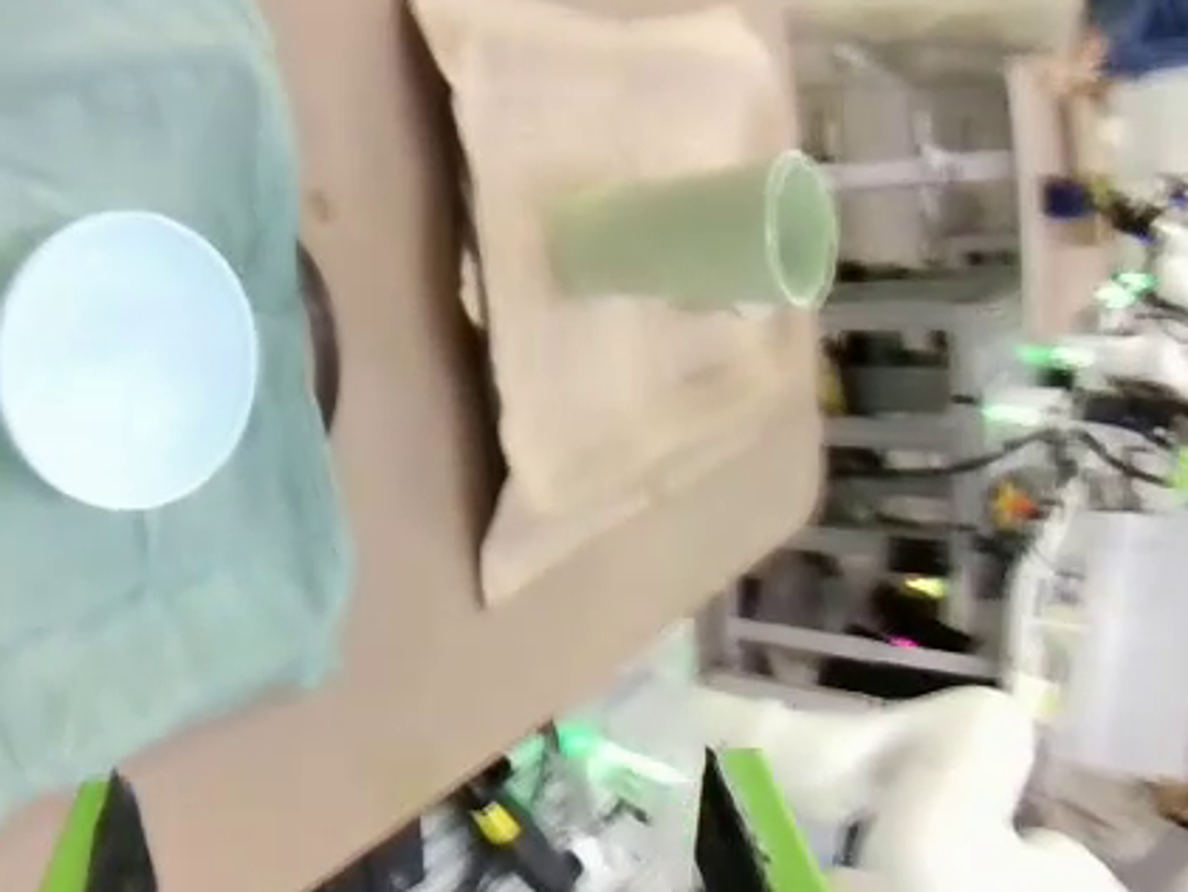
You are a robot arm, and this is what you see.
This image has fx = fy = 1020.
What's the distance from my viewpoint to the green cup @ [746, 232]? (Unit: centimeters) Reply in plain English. From the viewpoint of this photo, the green cup @ [746, 232] is 53 centimeters away.
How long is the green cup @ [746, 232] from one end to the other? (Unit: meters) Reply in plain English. From one end to the other, the green cup @ [746, 232] is roughly 0.18 meters.
